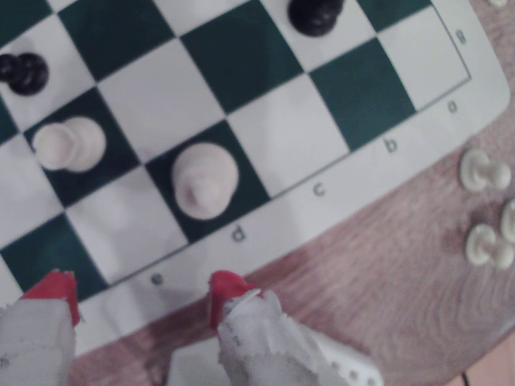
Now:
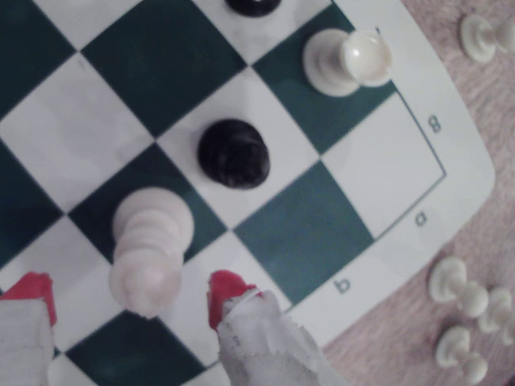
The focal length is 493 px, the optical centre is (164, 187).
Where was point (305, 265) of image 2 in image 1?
[362, 118]
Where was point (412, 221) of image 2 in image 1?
[445, 106]
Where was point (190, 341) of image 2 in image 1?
[261, 170]
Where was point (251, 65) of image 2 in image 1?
out of view
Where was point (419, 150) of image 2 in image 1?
[449, 52]
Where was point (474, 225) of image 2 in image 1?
[495, 130]
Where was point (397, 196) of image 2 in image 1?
[433, 82]
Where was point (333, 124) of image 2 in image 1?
[388, 13]
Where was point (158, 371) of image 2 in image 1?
hidden
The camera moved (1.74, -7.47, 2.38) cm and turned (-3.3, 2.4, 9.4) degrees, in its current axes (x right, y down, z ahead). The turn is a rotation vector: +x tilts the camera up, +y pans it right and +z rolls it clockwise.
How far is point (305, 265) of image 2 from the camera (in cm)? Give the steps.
Same point in image 1: (362, 118)
Lens distortion: too large to triangulate
Estimated depth ≈ 15.4 cm
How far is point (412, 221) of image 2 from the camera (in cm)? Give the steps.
Same point in image 1: (445, 106)
Lens distortion: too large to triangulate
Estimated depth ≈ 15.1 cm
